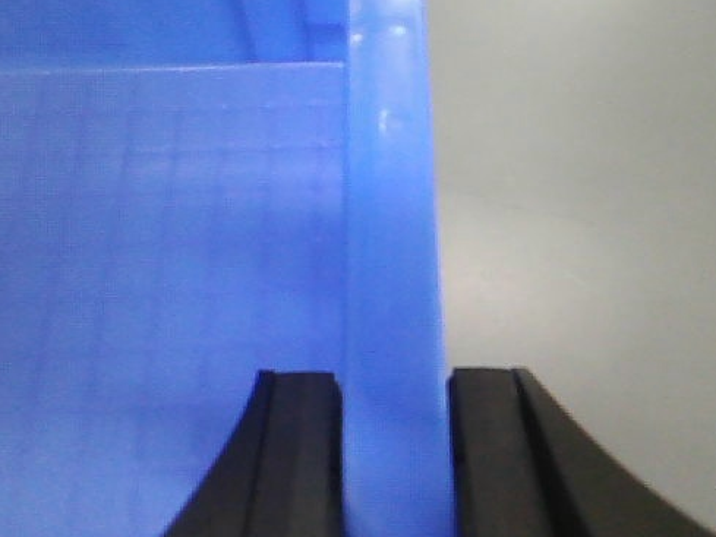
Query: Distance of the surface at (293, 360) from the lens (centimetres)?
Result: Roughly 28.4 centimetres.
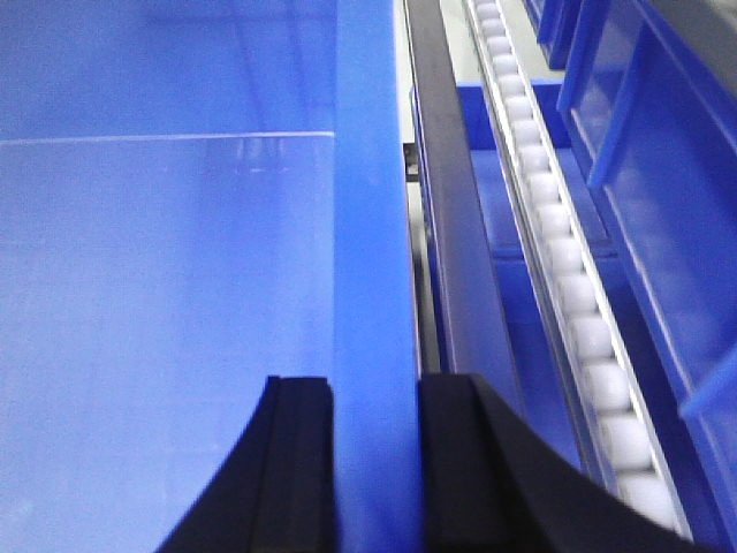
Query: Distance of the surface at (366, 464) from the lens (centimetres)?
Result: Roughly 10.4 centimetres.
